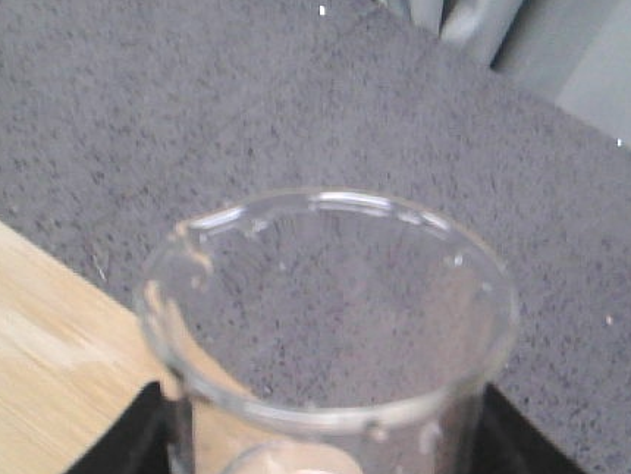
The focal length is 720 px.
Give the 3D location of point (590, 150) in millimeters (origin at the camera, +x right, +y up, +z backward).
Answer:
(175, 55, -457)

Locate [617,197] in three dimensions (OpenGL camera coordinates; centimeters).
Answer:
(18.1, 2.4, -43.1)

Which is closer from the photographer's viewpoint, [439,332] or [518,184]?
[439,332]

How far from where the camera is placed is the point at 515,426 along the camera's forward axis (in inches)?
3.79

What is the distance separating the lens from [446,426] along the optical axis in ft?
0.33

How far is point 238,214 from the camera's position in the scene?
4.30 inches

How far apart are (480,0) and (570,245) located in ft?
0.59

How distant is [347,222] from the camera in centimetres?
11.4

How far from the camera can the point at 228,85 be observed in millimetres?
398

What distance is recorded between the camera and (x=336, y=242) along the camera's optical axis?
0.380 feet

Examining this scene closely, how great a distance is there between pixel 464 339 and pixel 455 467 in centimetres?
2.0

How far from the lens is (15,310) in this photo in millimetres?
248

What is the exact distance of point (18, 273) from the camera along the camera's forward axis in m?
0.26

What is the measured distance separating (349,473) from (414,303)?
30 millimetres

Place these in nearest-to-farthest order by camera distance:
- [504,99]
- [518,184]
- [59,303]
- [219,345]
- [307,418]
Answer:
[307,418] < [219,345] < [59,303] < [518,184] < [504,99]

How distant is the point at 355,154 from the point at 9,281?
0.643 feet

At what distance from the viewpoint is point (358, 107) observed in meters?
0.42

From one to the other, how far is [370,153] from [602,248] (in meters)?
0.14

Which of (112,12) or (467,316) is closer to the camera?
(467,316)

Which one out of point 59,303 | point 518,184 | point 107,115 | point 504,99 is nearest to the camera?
point 59,303

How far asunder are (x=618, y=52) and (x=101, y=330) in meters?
0.38

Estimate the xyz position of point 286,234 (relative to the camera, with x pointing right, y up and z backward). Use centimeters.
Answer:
(-0.5, 0.0, -11.4)
